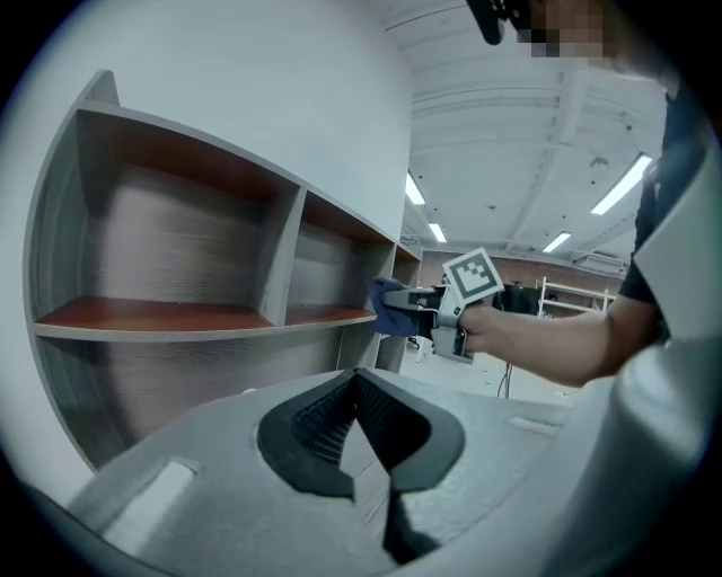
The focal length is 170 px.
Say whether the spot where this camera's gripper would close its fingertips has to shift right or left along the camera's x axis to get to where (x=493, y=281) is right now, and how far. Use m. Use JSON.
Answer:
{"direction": "right", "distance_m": 0.170}

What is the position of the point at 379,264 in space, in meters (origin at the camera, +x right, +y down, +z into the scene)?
(0.059, -0.063, 0.490)

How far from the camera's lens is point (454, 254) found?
4.972 meters

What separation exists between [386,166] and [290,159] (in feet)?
1.546

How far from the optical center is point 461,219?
346.0 cm

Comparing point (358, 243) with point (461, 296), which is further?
point (358, 243)

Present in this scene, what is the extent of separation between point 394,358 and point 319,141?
32.32 inches

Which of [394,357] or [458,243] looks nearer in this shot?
[394,357]

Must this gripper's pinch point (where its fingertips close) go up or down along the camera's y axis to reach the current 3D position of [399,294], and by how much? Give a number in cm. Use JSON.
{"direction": "up", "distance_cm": 3.9}

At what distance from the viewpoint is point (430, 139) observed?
1.610 m

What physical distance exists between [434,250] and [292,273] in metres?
5.623

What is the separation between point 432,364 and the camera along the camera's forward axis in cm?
256.9

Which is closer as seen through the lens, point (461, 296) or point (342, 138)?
point (461, 296)

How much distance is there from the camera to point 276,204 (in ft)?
0.830

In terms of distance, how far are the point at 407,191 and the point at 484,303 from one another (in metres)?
2.417

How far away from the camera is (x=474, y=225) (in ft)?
11.786

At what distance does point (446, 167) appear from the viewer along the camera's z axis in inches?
80.54

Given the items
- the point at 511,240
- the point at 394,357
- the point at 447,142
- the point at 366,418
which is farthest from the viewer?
the point at 511,240

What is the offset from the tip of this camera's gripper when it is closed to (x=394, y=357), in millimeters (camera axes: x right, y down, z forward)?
(145, 261, 592)

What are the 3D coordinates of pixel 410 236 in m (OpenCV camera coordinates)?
(1.544, -1.521, 4.952)

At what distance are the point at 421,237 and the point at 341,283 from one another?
5017 mm

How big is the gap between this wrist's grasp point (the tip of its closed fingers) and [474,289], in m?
0.181

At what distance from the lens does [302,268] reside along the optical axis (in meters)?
0.402

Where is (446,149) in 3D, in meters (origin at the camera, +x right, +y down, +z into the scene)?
(1.105, -1.743, 1.682)

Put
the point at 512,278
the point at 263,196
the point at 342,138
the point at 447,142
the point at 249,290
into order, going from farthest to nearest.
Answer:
the point at 512,278, the point at 447,142, the point at 342,138, the point at 249,290, the point at 263,196

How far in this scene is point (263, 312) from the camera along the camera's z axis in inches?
9.86

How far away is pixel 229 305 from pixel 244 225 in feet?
0.488
